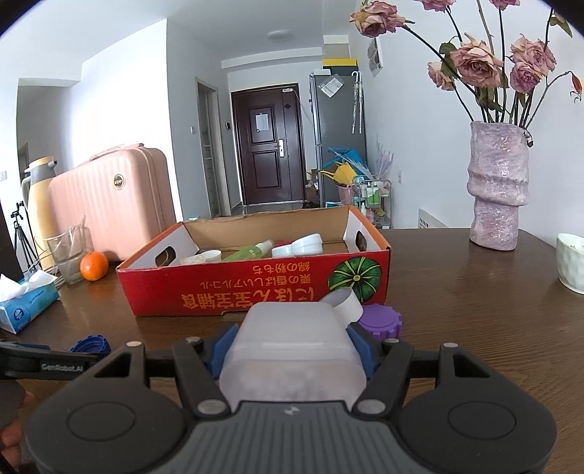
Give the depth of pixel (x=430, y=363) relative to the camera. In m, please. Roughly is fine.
roughly 0.08 meters

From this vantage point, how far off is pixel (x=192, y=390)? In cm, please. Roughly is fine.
roughly 6 centimeters

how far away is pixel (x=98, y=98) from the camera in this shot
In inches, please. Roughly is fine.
roughly 84 inches

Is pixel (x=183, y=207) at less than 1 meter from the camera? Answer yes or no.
no

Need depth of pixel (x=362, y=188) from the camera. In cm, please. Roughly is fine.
roughly 188 centimeters

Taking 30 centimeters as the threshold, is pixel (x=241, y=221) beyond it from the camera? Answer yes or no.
yes

